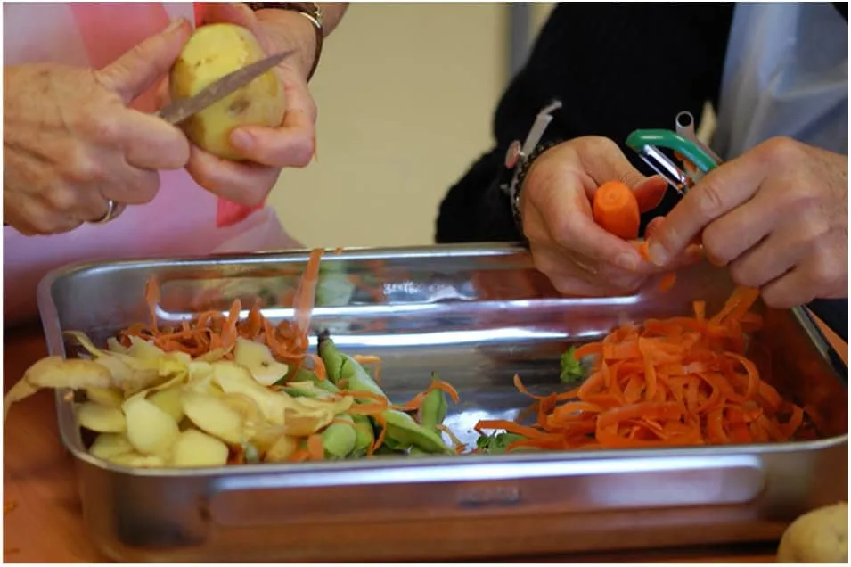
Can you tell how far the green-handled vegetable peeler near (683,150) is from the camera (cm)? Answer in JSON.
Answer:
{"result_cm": 102.4}
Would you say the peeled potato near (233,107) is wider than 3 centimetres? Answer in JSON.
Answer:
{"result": true}
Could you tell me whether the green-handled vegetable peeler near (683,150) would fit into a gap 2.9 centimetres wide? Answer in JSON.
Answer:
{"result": false}
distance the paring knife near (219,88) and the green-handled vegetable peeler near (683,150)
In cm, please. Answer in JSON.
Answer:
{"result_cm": 31.3}
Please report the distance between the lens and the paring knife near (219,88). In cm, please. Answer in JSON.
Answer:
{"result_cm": 90.2}
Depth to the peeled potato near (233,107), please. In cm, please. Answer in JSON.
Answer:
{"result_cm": 91.8}
